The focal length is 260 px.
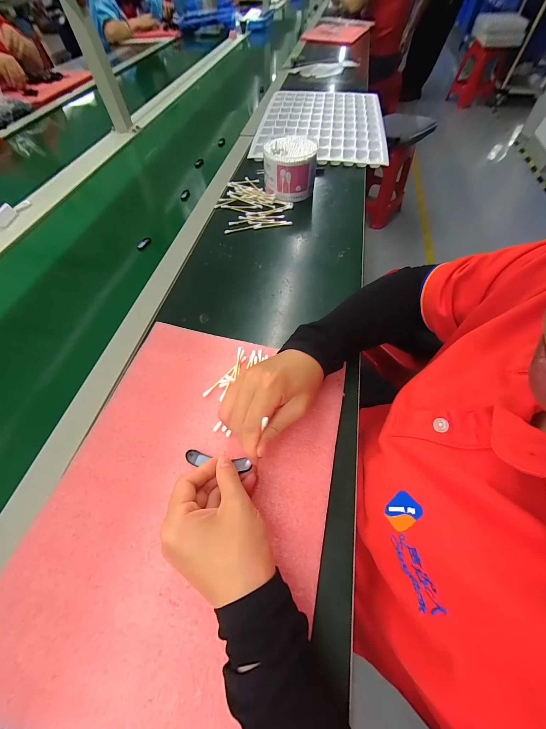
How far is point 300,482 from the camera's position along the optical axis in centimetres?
25.3

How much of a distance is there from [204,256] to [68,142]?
1190 millimetres

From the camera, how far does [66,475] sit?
0.832ft

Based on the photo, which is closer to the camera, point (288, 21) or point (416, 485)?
point (416, 485)

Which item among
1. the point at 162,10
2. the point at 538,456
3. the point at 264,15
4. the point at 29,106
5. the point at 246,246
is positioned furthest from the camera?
the point at 264,15

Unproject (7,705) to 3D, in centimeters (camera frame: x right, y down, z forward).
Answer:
(-18.3, 23.5, 17.8)

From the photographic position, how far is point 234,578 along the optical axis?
16.3 cm

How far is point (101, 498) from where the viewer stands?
9.66 inches

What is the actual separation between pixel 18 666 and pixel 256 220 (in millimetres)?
607

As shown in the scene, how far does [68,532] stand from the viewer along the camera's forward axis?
0.23 metres

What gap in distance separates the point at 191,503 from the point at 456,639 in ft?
0.57

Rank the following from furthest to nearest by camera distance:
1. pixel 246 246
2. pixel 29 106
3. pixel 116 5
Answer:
pixel 116 5, pixel 29 106, pixel 246 246

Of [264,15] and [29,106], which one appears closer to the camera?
[29,106]

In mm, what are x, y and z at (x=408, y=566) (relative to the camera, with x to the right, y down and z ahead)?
(88, 132, 169)

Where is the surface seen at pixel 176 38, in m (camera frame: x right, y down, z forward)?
(-0.461, -1.563, 1.241)

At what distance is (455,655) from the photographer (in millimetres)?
137

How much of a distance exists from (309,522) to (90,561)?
0.624ft

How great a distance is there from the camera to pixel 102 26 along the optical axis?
127.7 centimetres

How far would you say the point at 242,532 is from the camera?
0.18 m

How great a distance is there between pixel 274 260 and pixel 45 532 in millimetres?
439

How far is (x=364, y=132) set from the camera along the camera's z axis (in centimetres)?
66.6

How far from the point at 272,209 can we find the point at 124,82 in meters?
1.67

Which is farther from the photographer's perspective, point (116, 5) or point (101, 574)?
point (116, 5)
